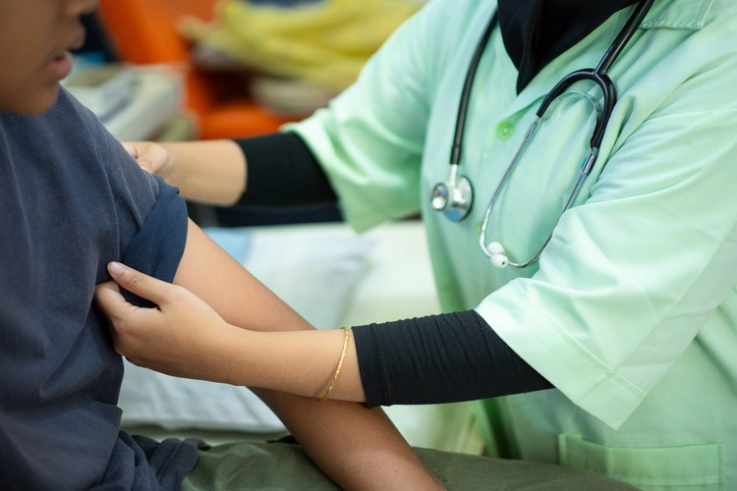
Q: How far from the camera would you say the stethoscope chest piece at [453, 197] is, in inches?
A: Approx. 46.1 inches
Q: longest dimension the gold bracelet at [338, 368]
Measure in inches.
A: Approx. 2.5 inches
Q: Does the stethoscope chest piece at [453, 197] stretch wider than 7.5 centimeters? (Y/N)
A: N
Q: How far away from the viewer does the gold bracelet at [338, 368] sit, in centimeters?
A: Approx. 103.1 centimeters
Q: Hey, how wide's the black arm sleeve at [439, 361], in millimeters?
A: Approx. 73 millimeters
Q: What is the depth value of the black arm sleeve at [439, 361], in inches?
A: Approx. 40.4 inches
